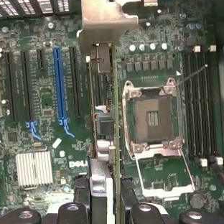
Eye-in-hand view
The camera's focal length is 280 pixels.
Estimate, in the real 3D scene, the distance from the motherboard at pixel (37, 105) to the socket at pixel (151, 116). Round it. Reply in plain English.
Close to 15 centimetres.
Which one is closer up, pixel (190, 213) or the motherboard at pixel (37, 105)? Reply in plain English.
That would be pixel (190, 213).
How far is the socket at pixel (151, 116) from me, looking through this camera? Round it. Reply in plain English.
Estimated at 37 centimetres.
